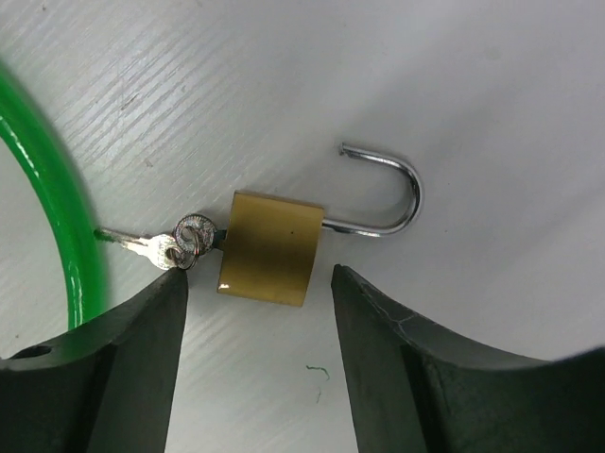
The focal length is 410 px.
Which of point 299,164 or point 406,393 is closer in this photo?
point 406,393

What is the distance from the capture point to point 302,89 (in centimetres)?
13.8

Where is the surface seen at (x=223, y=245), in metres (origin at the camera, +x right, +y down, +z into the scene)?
(-0.029, 0.007, 0.148)

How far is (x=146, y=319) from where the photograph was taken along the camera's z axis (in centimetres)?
9.2

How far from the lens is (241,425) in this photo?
169mm

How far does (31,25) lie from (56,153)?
41mm

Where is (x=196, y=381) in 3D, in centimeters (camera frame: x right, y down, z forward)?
(-4.3, 6.3, 16.2)

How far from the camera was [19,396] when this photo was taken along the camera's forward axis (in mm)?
46

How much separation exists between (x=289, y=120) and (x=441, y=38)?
5.6 centimetres

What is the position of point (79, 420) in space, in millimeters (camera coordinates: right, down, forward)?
(-34, 30, 60)

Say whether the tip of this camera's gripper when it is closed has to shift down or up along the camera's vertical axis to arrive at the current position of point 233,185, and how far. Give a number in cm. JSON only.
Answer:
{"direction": "up", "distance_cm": 3.2}

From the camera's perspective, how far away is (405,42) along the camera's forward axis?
0.452ft

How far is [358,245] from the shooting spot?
15.4 centimetres

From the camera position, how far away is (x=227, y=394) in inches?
6.49

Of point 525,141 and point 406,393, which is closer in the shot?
point 406,393

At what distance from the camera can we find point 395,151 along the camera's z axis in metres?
0.15

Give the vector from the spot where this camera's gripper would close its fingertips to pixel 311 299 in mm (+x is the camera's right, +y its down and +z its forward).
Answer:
(19, 11, 9)

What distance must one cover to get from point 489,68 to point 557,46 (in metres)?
0.02

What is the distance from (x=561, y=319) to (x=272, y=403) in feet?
0.39

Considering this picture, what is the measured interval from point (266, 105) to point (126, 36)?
0.167 feet

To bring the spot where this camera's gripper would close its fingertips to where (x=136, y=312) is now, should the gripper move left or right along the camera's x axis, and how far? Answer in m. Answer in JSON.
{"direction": "left", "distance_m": 0.024}

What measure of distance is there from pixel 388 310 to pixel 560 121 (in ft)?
0.33

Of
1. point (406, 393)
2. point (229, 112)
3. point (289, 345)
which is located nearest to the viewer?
point (406, 393)

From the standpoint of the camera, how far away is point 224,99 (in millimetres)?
137

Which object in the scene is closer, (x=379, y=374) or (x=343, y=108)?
(x=379, y=374)

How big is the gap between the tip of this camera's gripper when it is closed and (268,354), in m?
0.04

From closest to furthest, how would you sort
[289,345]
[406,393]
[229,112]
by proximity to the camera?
1. [406,393]
2. [229,112]
3. [289,345]
